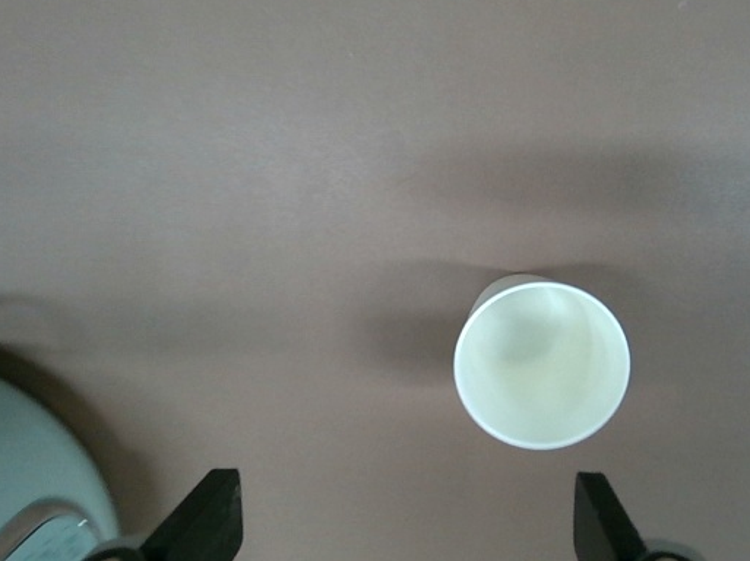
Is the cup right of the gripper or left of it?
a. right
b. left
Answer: a.
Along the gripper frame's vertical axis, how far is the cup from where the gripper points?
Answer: 0.5 inches up.
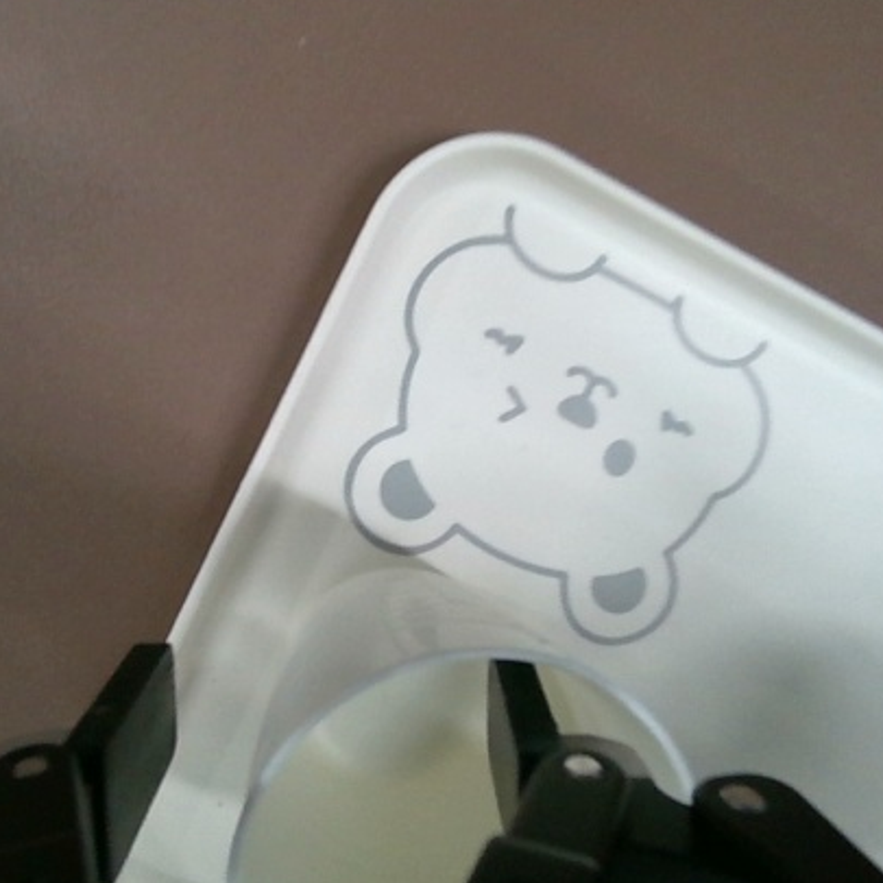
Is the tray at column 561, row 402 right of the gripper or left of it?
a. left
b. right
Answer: b.
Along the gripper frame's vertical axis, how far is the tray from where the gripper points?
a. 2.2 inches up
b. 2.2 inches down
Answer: a.
